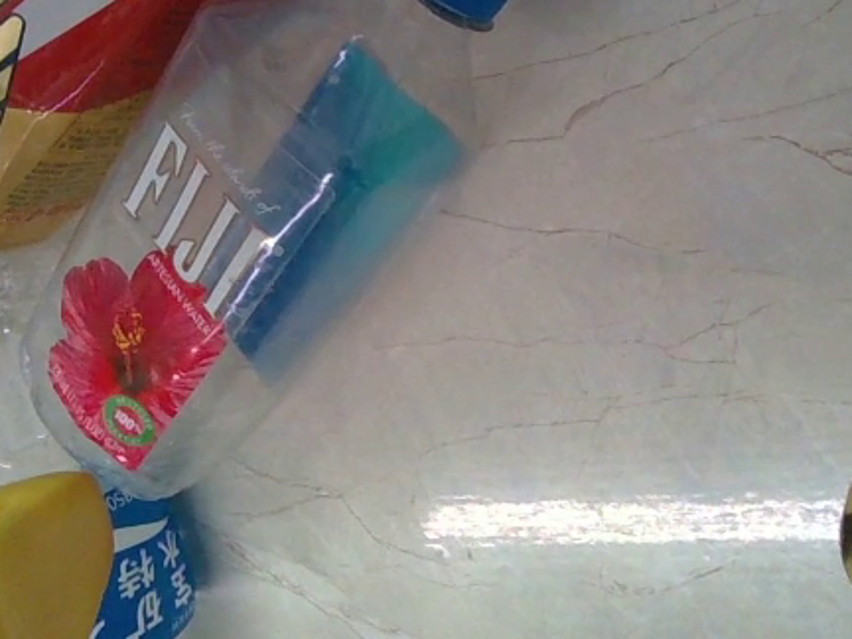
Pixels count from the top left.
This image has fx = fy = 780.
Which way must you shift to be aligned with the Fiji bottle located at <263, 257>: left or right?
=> left
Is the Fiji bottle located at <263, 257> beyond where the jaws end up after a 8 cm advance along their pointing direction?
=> nope
